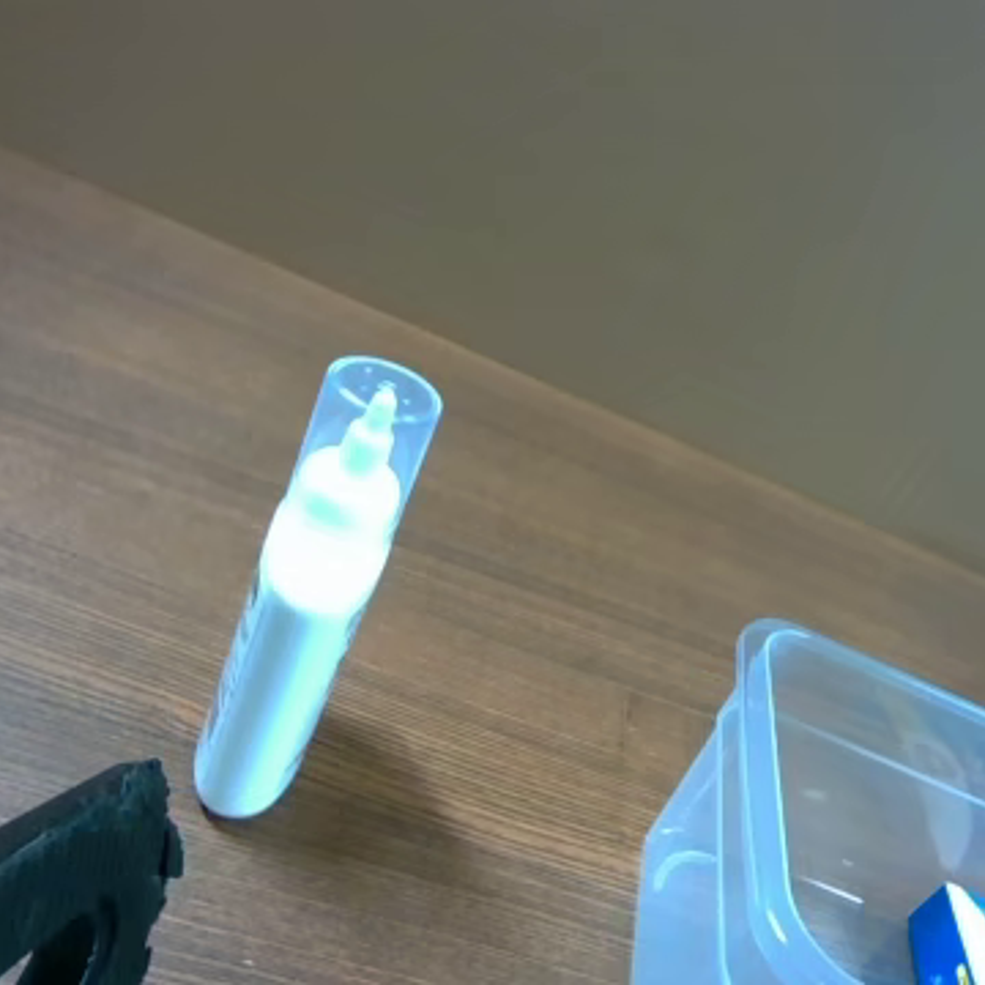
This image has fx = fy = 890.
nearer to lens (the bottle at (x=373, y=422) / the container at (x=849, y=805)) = the bottle
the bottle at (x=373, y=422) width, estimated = 2.6 cm
